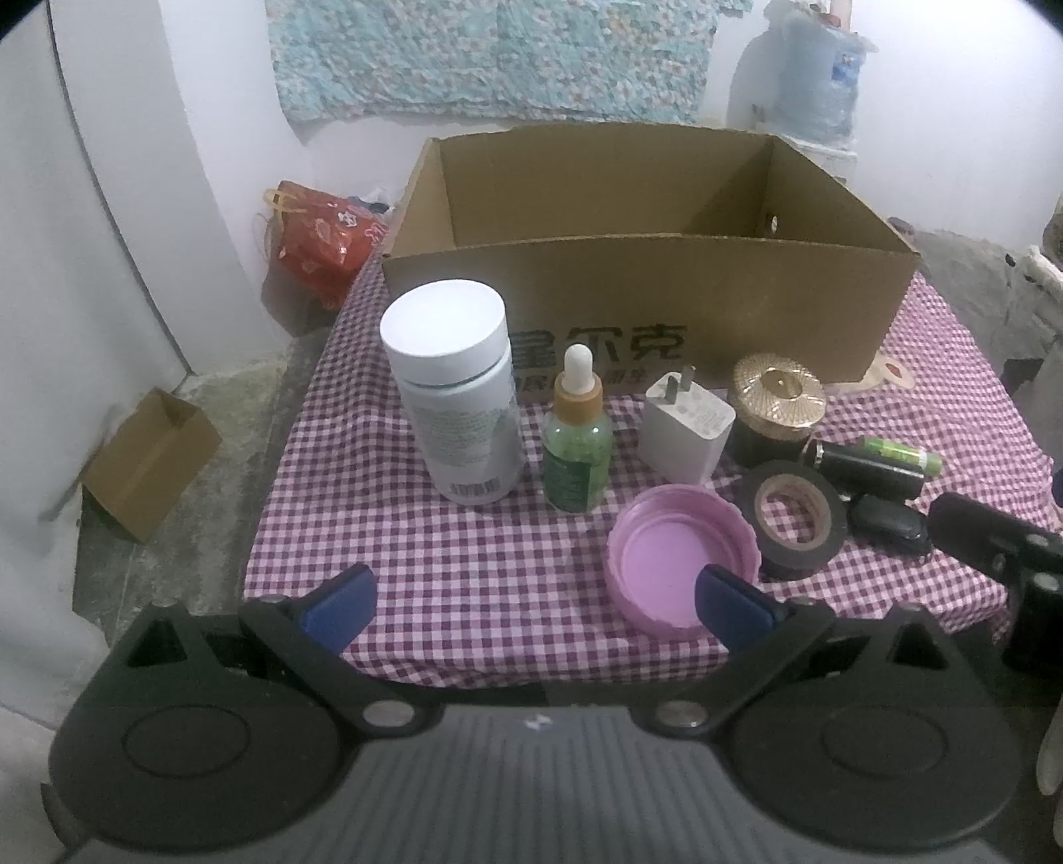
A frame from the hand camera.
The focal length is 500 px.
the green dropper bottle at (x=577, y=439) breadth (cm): 3.3
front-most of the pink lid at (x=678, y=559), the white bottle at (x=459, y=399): white bottle
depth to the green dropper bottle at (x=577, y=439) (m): 0.229
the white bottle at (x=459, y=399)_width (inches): 2.0
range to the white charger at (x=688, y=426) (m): 0.246
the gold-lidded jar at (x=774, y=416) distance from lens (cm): 25.2
